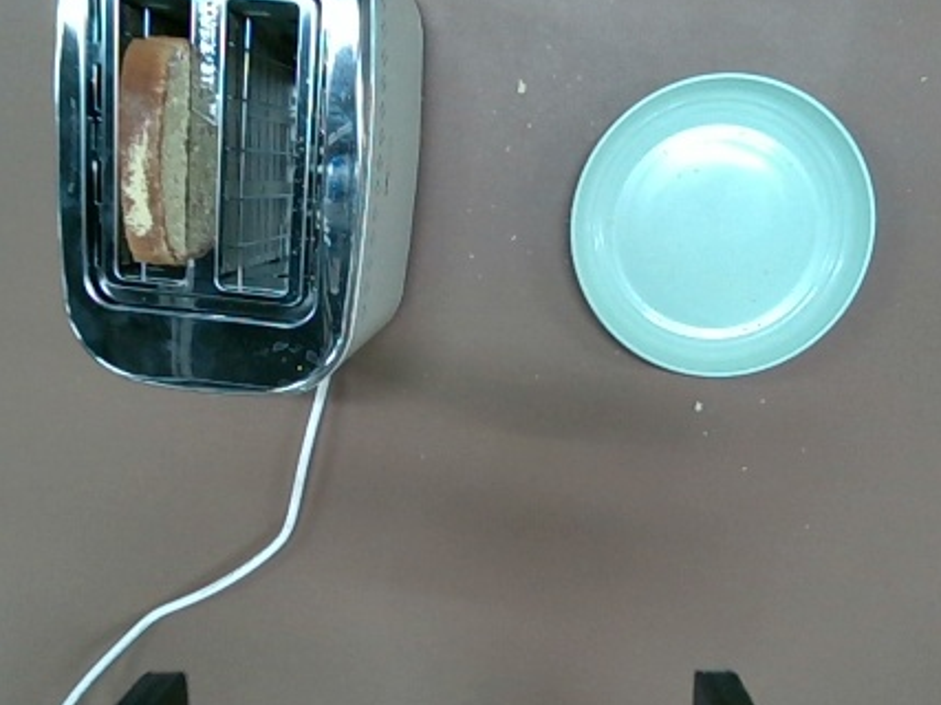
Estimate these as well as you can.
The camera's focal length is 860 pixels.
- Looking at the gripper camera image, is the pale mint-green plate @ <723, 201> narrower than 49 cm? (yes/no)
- Yes.
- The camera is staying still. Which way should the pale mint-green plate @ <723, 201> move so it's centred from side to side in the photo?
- Left.
